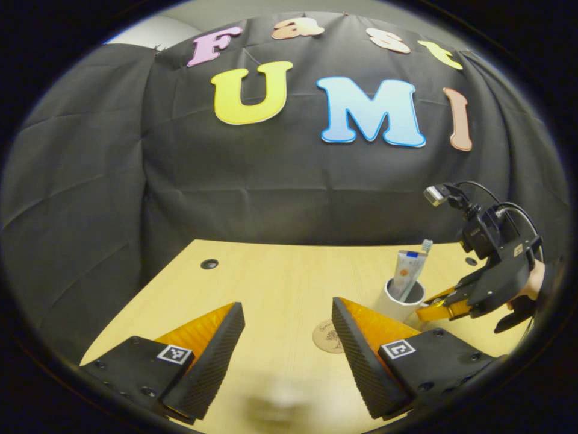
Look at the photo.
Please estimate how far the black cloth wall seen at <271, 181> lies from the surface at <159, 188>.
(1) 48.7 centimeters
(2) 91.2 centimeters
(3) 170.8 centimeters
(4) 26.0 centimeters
1

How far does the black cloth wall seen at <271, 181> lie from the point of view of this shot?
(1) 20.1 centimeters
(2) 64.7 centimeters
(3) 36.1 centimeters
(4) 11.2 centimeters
2

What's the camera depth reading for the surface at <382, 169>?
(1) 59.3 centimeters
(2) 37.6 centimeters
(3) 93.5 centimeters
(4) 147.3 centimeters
1

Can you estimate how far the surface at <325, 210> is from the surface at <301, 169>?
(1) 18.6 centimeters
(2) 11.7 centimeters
1

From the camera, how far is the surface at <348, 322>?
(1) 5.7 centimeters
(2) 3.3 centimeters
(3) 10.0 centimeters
3

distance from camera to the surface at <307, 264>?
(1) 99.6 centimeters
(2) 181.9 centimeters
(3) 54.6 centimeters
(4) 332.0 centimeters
3

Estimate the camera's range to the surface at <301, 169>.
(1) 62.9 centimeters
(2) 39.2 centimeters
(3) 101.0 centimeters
1

